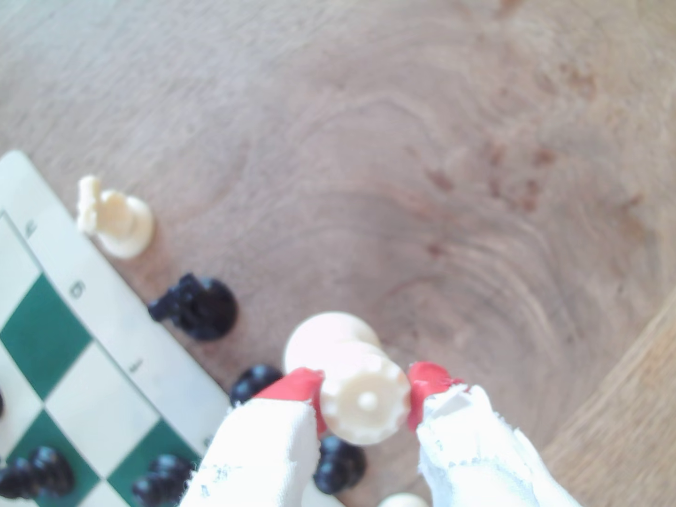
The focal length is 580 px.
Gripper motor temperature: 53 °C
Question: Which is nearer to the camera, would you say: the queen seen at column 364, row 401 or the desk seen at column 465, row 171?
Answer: queen

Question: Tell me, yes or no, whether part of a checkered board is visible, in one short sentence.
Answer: Yes, part of a checkered board is visible.

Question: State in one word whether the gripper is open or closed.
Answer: Closed

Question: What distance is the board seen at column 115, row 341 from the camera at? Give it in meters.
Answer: 0.193

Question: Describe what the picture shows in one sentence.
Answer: A gripper with red fingertips holds a white chess piece above a wooden surface, with other black and white chess pieces and a green and white chessboard nearby.

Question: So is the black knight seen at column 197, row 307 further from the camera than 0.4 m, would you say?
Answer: no

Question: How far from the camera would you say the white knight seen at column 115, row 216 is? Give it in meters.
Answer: 0.180

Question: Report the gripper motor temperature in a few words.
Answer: 53 °C

